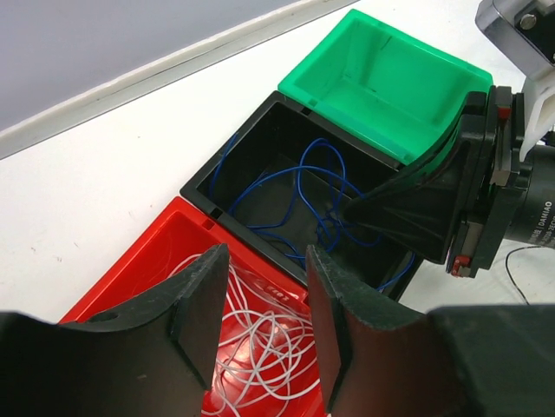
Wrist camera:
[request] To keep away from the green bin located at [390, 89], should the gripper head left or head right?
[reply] Left.
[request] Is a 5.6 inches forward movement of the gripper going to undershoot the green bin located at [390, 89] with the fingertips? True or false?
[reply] True.
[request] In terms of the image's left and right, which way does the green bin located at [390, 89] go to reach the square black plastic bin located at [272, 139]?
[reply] Left.
